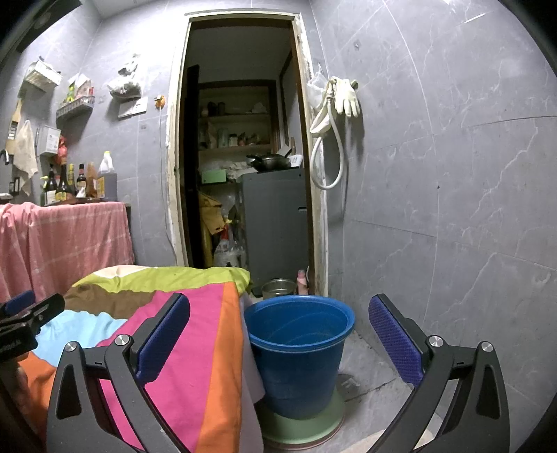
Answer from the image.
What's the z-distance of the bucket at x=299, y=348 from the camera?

It's about 34.0 cm away.

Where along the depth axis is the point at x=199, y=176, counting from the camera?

About 198.6 cm.

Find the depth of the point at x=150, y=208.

Depth: 88.3 cm.

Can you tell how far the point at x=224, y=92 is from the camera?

Roughly 201.6 cm.

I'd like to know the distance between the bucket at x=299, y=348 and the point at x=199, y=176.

About 198.3 cm, straight-line.

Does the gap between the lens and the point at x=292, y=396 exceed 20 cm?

Yes

